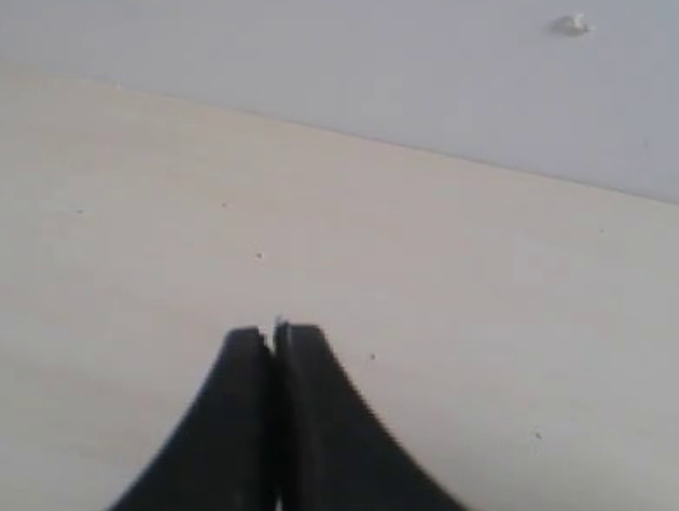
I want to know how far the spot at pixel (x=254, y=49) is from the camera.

66.1 cm

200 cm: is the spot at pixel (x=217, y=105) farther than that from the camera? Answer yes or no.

No

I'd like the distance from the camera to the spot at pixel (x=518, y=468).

42.3 cm

